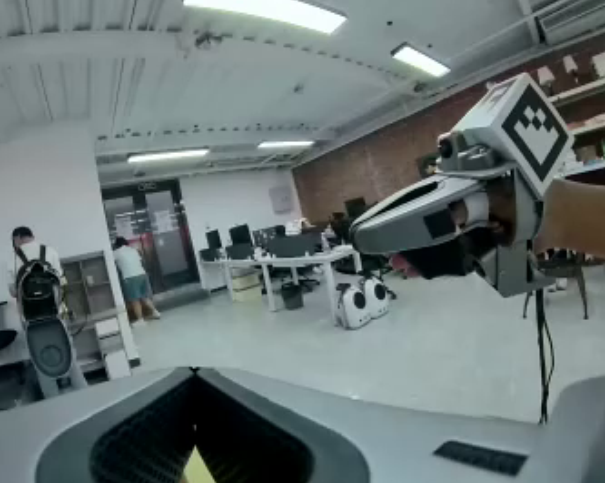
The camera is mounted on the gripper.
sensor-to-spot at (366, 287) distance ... 2.94 metres
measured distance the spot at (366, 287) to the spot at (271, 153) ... 3.23 metres
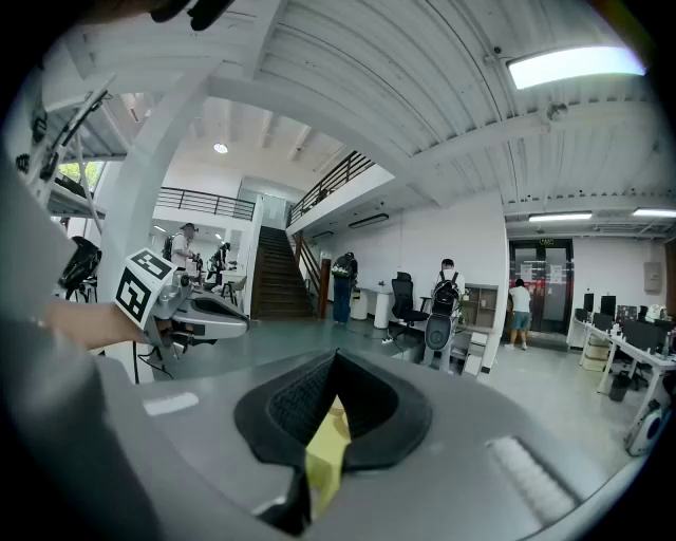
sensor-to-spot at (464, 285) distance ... 1.73 metres
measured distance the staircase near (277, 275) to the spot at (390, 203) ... 3.09 metres
